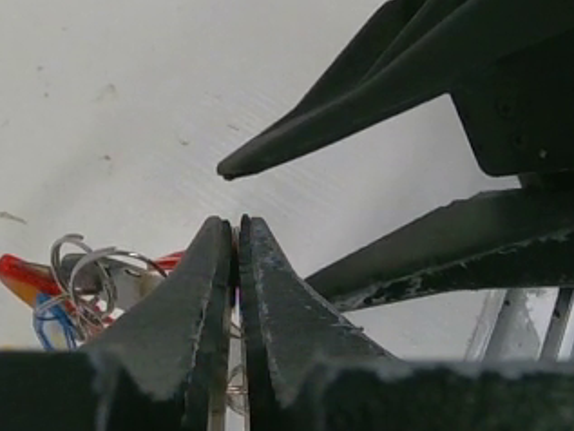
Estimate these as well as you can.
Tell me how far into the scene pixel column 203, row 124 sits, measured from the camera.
Maybe 38.7 centimetres.

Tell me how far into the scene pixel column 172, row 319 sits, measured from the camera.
Maybe 9.1 centimetres.

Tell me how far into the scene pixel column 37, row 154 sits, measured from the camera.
Maybe 35.2 centimetres.

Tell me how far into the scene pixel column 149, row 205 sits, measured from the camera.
Maybe 36.1 centimetres.

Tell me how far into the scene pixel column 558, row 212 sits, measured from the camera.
Maybe 16.6 centimetres.

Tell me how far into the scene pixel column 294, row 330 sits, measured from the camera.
Maybe 8.8 centimetres.

